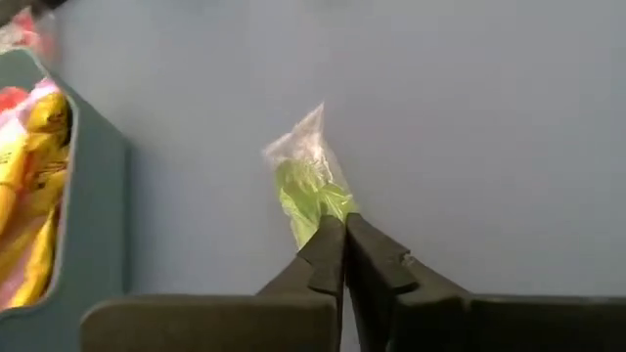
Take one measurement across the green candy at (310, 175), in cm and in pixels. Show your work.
True span ≈ 2.8 cm
Opposite edges: (276, 188), (339, 166)
Span in the image = √((339 - 276)² + (188 - 166)²) = 67 px
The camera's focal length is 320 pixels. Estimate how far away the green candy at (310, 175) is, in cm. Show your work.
Depth = focal length × true span / span in the image = 320 × 2.8 / 67 = 13.4 cm
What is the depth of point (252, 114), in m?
0.163
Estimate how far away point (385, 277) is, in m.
0.065
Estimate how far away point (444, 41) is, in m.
0.142
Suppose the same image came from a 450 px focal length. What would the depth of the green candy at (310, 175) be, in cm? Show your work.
Depth = focal length × true span / span in the image = 450 × 2.8 / 67 = 18.8 cm
